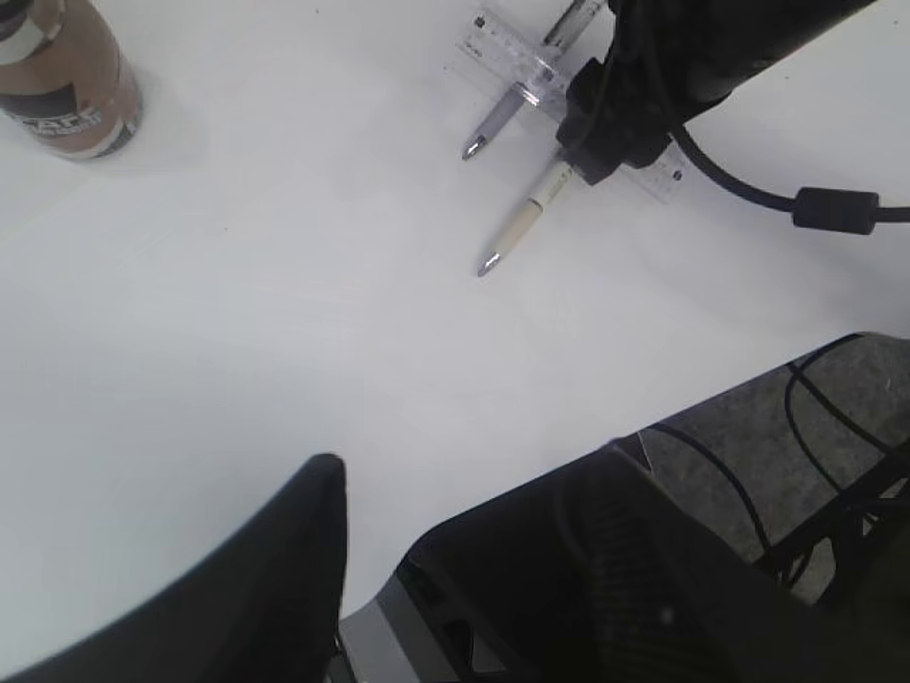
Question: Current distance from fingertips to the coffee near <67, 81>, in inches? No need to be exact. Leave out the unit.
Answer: 10

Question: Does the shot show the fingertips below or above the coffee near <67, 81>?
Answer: below

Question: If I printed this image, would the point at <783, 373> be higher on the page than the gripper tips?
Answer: yes

